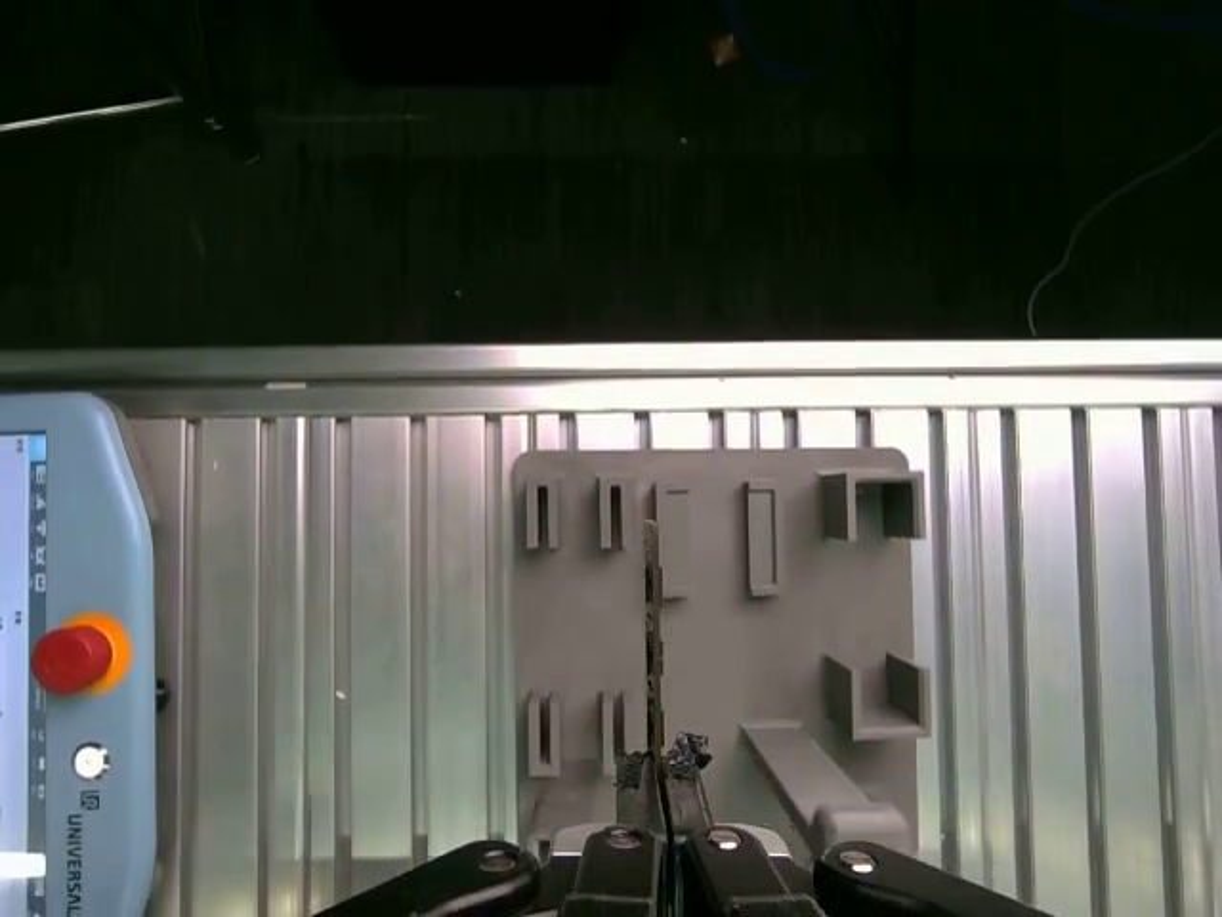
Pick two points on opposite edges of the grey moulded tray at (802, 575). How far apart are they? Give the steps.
Actual size: about 20.5 cm
Edge pixels: (514, 654), (911, 650)
Size in the image = sqrt((911 - 514)^2 + (654 - 650)^2) = 397 px
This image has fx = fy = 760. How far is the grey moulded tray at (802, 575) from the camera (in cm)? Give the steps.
Distance = focal length * actual size / size in the image = 760 * 20.5 / 397 = 39.2 cm
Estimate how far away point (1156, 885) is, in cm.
39.8
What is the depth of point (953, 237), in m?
1.23
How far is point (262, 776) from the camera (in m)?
0.39
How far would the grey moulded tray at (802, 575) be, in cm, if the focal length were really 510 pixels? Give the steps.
Distance = focal length * actual size / size in the image = 510 * 20.5 / 397 = 26.3 cm
